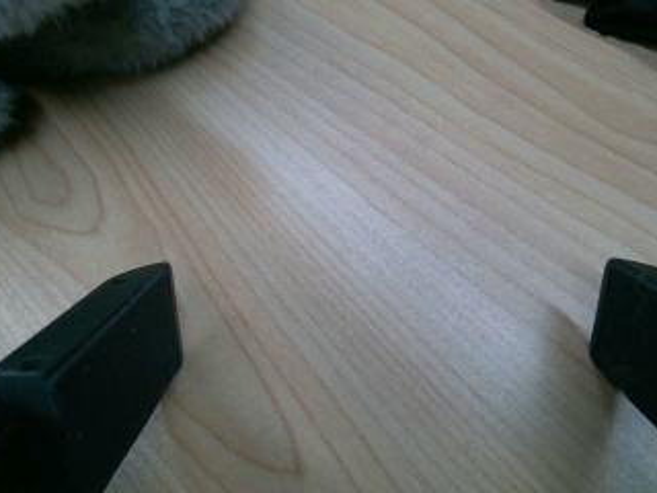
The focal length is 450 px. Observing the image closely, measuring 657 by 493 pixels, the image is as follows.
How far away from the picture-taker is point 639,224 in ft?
0.368

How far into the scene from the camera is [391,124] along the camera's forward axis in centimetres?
12.9

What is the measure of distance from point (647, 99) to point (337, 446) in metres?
0.134

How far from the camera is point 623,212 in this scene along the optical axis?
4.48 inches

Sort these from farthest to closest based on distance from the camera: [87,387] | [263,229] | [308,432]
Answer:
[263,229], [308,432], [87,387]

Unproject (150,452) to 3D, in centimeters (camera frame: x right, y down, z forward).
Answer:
(-3.6, 4.2, 9.1)

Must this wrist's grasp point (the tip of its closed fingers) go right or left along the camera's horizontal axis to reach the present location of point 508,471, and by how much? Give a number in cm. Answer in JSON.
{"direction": "right", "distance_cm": 2.3}

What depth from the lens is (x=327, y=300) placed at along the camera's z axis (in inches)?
4.13

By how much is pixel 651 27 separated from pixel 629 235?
73 mm

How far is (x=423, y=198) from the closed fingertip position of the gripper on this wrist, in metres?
0.025

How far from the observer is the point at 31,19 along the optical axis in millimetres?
104

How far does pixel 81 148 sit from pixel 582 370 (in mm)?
141

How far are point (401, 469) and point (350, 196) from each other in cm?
6.6

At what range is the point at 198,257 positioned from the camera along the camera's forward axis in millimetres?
111

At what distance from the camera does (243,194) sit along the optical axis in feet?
0.391

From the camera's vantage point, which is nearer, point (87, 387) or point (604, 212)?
point (87, 387)

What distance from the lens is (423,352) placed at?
9.9 centimetres

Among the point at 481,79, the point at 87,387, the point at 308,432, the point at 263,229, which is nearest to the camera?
the point at 87,387

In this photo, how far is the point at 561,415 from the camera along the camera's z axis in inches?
3.63

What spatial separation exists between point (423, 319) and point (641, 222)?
0.064 m

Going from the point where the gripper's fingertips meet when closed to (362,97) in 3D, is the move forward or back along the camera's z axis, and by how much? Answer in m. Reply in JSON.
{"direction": "forward", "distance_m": 0.022}

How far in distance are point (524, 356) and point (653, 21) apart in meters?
0.114

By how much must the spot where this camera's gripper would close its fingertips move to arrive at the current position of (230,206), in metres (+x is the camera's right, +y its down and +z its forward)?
(-0.038, -0.019, 0.005)

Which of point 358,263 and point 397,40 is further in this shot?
point 397,40

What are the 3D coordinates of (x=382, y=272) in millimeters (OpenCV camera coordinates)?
(13, 6, 108)

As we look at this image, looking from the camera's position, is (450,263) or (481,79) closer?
(450,263)

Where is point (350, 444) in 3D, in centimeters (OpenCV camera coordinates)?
(0.4, 4.1, 9.1)
